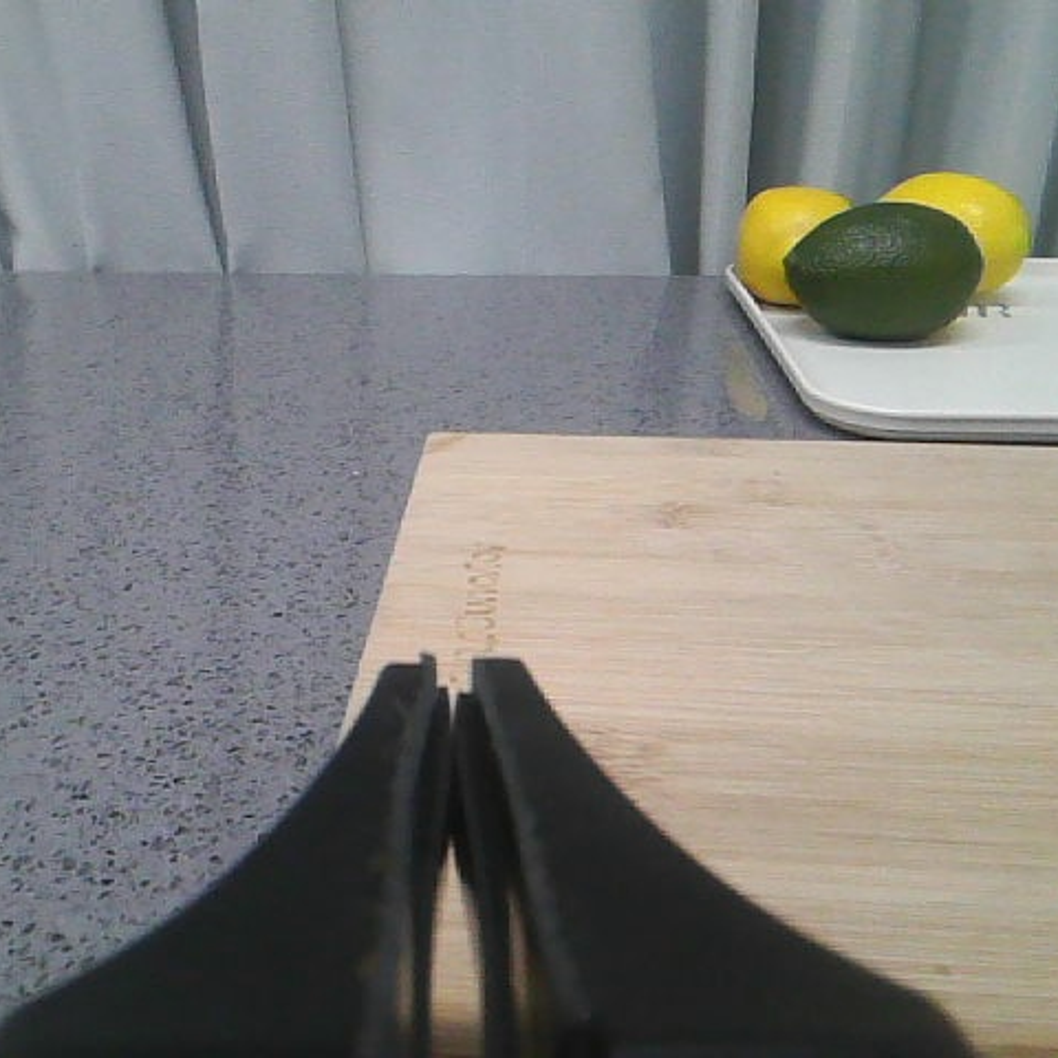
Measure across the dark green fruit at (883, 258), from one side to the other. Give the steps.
True span: about 6.3 cm
Edge pixels: (883, 203), (883, 340)
Span in the image = 340 - 203 = 137 px
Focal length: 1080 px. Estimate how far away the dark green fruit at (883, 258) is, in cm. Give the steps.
Depth = focal length * true span / span in the image = 1080 * 6.3 / 137 = 49.7 cm
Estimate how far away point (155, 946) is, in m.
0.066
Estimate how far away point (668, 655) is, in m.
0.252
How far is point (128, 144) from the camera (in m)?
0.650
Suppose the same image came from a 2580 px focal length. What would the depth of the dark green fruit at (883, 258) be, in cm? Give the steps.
Depth = focal length * true span / span in the image = 2580 * 6.3 / 137 = 118.6 cm
